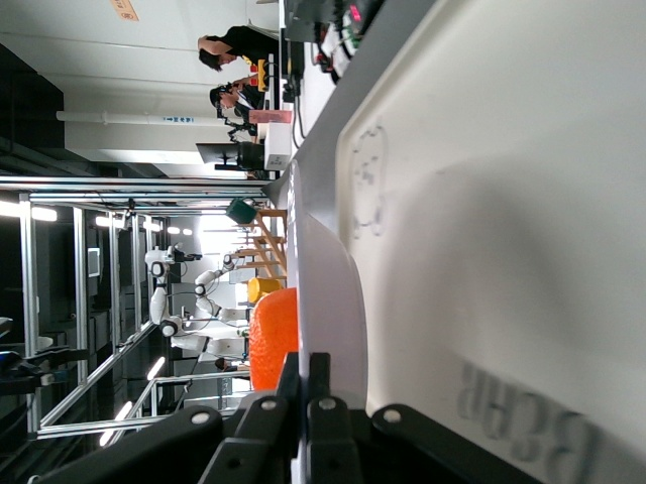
- Point [469, 161] from point [283, 455], distance?
(1) 9.5 cm
(2) 5.9 cm
(3) 15.3 cm
- (3)
- Compute the depth of point [469, 161] in camera coordinates.
(1) 29.6 cm
(2) 19.1 cm
- (2)
- Camera distance of point [256, 155]?
(1) 293.4 cm
(2) 133.6 cm
(3) 644.2 cm
(4) 60.9 cm
- (2)
- Work out how far point [494, 321] is from the camera's viewpoint.
(1) 17.1 cm
(2) 64.5 cm
(3) 33.2 cm
- (1)
- Point [494, 321] is how far from point [359, 115]?
(1) 24.2 cm
(2) 13.9 cm
- (1)
- I'd like the distance from the camera to point [283, 455].
(1) 11.0 cm
(2) 39.3 cm
(3) 20.7 cm
- (1)
- what's the real distance point [256, 155] to point [272, 428]
(1) 197.8 cm
(2) 129.9 cm
(3) 459.0 cm
(4) 301.3 cm
- (2)
